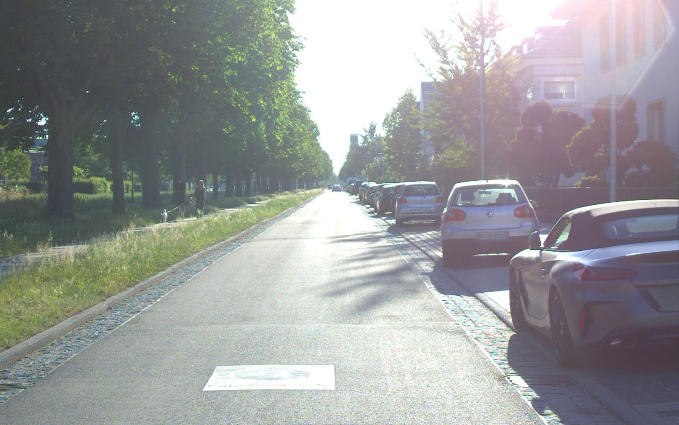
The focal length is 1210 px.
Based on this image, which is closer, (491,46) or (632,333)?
(632,333)

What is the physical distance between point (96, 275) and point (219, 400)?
10.2 metres

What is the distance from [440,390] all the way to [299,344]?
271 centimetres

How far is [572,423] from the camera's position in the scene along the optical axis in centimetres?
795

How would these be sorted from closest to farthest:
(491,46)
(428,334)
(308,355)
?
(308,355) → (428,334) → (491,46)

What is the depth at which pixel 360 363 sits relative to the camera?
1045 centimetres

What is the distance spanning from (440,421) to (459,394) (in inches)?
41.0

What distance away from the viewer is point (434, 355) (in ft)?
36.0

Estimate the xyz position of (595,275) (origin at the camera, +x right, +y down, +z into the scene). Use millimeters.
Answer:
(2041, 525, 9570)

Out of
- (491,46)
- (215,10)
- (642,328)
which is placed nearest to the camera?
(642,328)

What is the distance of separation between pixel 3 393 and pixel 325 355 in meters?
2.90

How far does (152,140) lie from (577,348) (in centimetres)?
5024

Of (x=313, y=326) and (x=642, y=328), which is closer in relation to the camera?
(x=642, y=328)

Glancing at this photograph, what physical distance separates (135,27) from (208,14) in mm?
5704

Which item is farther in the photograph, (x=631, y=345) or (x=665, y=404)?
(x=631, y=345)

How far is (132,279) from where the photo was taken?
17828mm

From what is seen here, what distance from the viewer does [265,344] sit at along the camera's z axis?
1162 cm

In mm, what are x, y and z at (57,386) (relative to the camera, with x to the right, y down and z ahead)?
(-2197, 1393, 9530)

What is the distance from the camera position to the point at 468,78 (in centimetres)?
5769

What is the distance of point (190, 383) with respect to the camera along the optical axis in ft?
31.5

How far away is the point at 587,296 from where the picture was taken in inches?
374

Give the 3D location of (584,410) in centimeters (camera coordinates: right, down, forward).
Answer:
(174, 141, 852)

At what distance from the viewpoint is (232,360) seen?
10646mm
